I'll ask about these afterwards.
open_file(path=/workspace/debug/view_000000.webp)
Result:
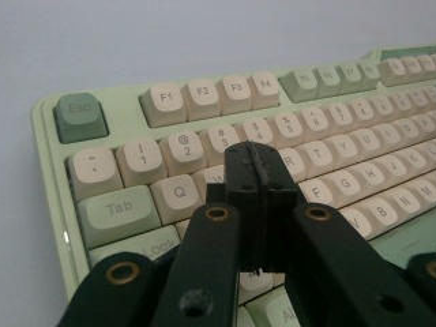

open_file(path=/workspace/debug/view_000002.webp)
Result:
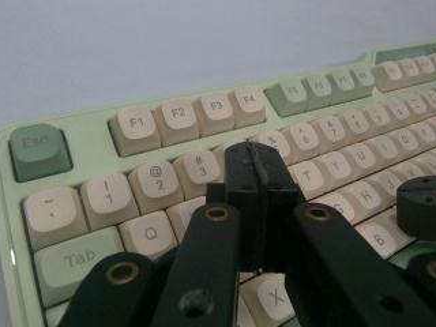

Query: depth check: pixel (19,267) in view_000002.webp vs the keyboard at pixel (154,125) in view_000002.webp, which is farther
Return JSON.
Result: {"estimate": "keyboard at pixel (154,125) in view_000002.webp"}
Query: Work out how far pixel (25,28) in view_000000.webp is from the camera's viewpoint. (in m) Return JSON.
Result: {"estimate_m": 0.195}
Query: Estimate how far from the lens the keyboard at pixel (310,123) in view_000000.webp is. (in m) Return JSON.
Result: {"estimate_m": 0.156}
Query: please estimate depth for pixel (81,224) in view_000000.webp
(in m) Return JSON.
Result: {"estimate_m": 0.110}
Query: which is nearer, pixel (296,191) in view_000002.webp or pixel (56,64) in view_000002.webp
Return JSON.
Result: {"estimate": "pixel (296,191) in view_000002.webp"}
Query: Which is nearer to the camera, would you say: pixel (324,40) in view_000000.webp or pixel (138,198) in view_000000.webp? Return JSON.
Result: {"estimate": "pixel (138,198) in view_000000.webp"}
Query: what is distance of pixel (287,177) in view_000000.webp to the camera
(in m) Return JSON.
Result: {"estimate_m": 0.081}
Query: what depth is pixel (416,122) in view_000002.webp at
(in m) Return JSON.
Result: {"estimate_m": 0.185}
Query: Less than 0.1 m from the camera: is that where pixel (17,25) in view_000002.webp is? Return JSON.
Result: {"estimate": false}
